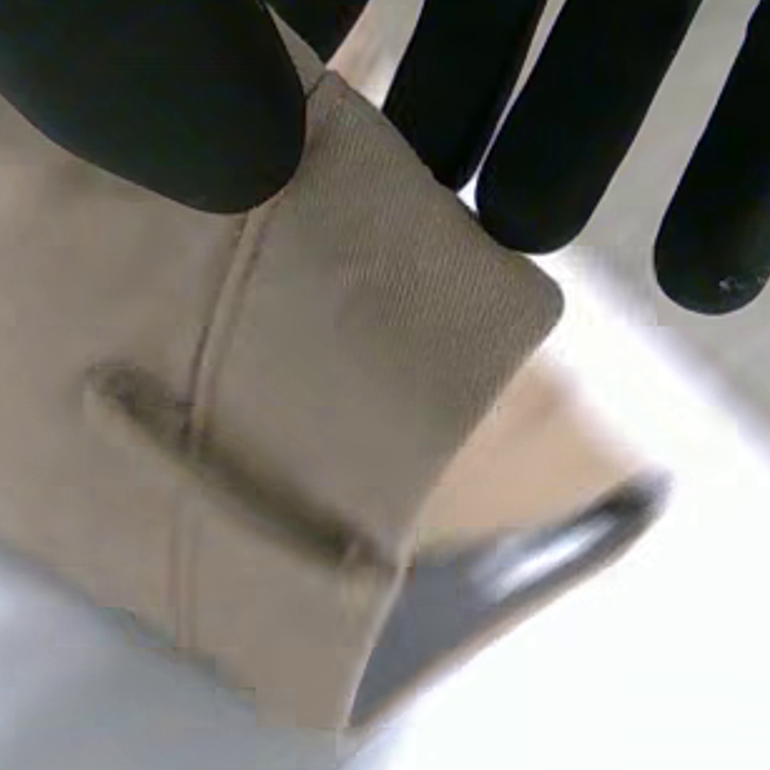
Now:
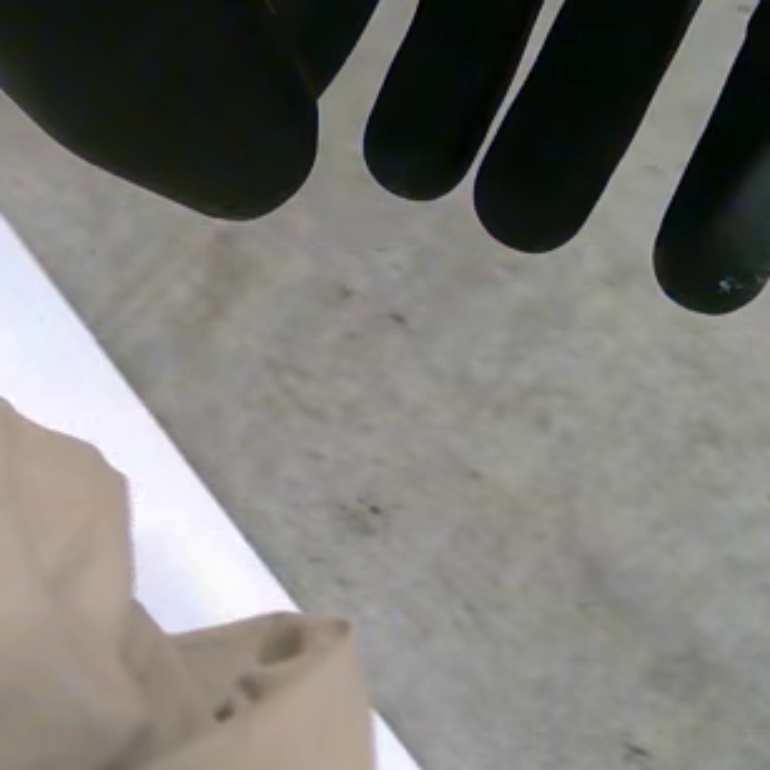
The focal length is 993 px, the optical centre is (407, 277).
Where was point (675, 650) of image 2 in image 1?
out of view
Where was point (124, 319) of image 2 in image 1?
hidden
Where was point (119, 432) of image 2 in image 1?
hidden
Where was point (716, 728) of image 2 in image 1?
out of view
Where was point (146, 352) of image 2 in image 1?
hidden
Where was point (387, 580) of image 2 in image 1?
hidden
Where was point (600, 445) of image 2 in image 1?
out of view
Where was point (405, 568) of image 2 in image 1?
hidden
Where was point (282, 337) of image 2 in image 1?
hidden
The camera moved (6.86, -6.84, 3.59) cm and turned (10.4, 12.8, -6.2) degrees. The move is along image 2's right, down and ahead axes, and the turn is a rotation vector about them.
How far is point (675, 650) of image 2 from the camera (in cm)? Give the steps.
Same point in image 1: out of view, so can't triangulate
Estimated depth ≈ 55.8 cm
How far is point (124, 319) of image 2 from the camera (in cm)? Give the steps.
Same point in image 1: hidden, so can't triangulate
Estimated depth ≈ 67.2 cm
